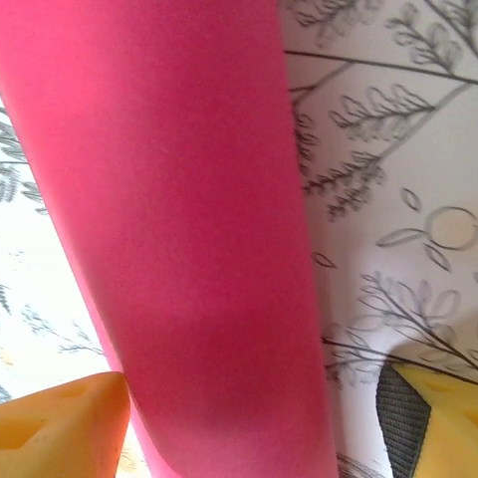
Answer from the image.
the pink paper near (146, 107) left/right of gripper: left
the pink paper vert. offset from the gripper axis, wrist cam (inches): 2.5 up
